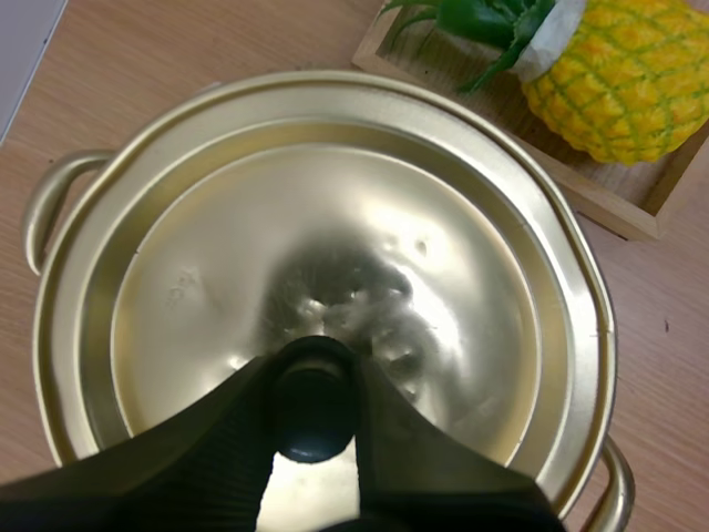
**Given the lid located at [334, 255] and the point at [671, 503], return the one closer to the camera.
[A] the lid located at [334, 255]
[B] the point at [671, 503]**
[A]

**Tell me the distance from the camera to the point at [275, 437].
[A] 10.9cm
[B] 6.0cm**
[A]

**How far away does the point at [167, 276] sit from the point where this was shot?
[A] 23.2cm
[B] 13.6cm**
[B]

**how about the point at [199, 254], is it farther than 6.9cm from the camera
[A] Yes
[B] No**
[A]

